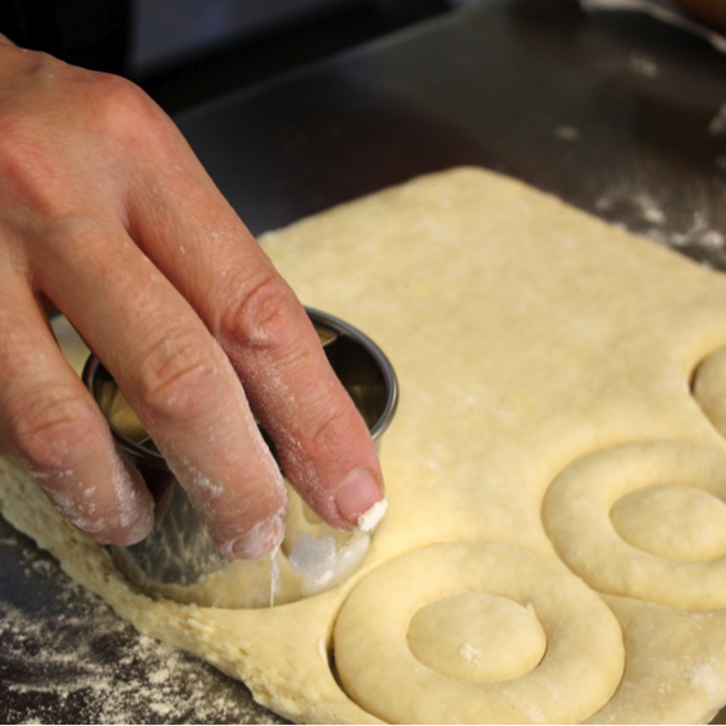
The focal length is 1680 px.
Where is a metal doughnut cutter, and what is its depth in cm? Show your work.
Location: (174, 508)
Edges: (110, 549), (377, 347)
Size in pixels = √((377 − 110)² + (549 − 347)²) = 335 px
True size ≈ 8.5 cm
Depth = focal length × true size / size in pixels = 1680 × 8.5 / 335 = 42.6 cm
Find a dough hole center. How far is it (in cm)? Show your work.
Location: (476, 638)
Edges: (407, 631), (546, 643)
Size in pixels = √((546 − 407)² + (643 − 631)²) = 140 px
True size ≈ 3.4 cm
Depth = focal length × true size / size in pixels = 1680 × 3.4 / 140 = 40.8 cm
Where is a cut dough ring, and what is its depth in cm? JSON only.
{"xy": [665, 578], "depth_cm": 43.3}
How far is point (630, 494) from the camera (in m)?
0.462
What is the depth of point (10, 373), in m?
0.362
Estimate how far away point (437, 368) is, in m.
0.507
